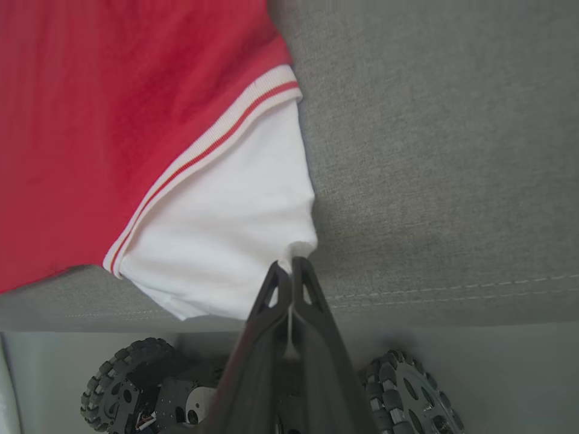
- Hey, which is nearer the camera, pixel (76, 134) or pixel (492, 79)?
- Pixel (492, 79).
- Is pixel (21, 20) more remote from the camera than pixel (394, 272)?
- Yes.
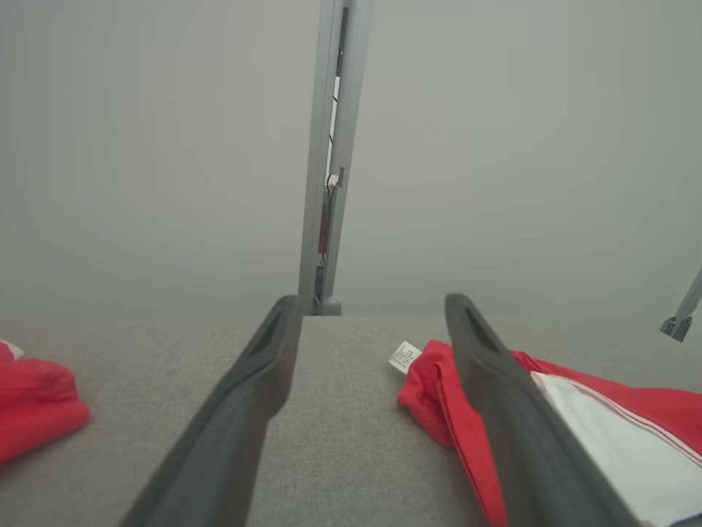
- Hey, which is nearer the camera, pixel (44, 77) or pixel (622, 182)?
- Pixel (44, 77).
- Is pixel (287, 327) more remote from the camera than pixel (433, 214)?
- No.
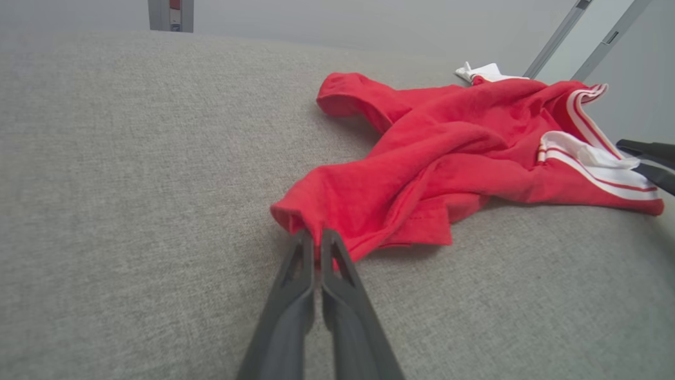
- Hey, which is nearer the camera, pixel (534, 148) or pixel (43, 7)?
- Pixel (534, 148).
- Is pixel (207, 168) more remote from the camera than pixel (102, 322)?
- Yes.
